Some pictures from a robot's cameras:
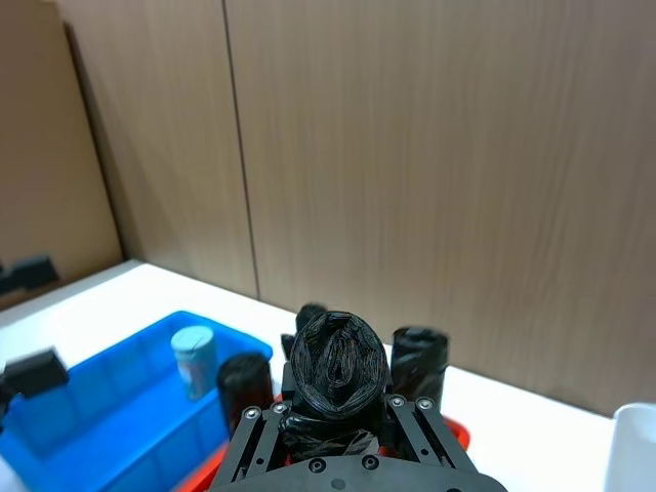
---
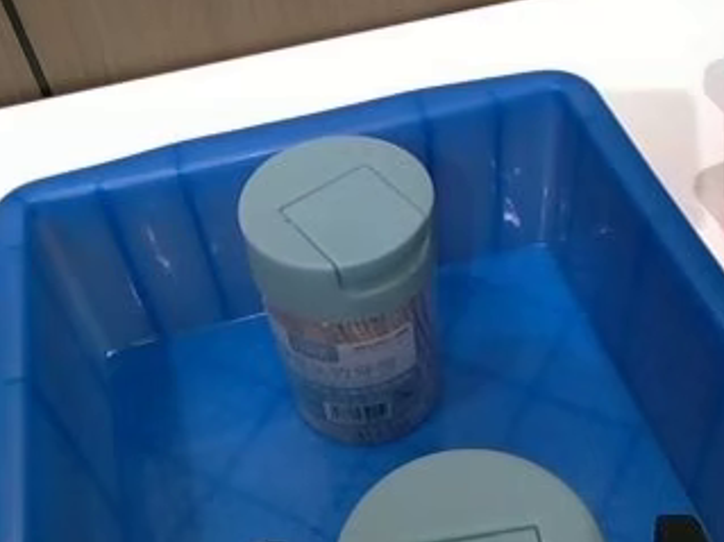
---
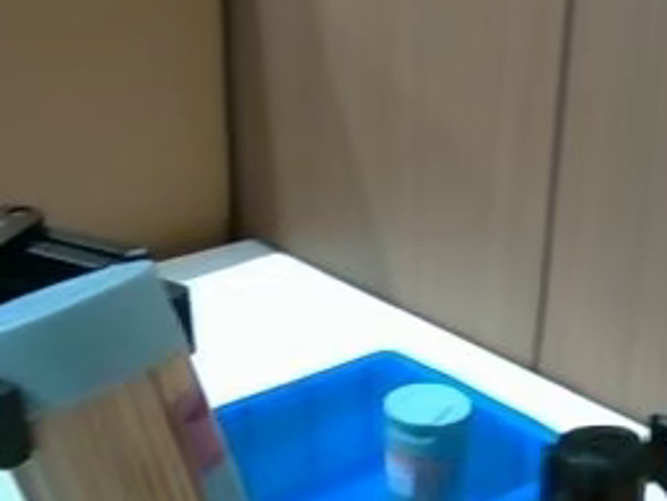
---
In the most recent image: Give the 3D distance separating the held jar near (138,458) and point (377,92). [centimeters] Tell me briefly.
~65.3 cm
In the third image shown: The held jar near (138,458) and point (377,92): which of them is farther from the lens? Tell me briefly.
Point (377,92) is farther.
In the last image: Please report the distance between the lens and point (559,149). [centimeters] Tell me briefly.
It's about 71.6 cm away.
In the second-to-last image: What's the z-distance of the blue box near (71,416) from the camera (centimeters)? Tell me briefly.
Approximately 23.3 cm.
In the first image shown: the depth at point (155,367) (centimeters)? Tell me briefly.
The camera is 52.7 cm from point (155,367).
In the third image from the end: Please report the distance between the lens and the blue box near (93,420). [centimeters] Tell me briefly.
It's 46.2 cm away.
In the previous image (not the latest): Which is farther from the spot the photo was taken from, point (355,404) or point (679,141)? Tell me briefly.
The farther one is point (679,141).
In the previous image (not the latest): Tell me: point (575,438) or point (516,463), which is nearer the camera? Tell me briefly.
I'd say point (516,463).
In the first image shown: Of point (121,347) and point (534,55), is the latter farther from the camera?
No.
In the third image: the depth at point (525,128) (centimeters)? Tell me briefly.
Depth: 73.7 cm.
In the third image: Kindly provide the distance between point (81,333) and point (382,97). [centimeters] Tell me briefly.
They're about 65.0 cm apart.
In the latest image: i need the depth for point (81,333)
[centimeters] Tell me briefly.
About 22.2 cm from the camera.
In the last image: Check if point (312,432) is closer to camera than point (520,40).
Yes.
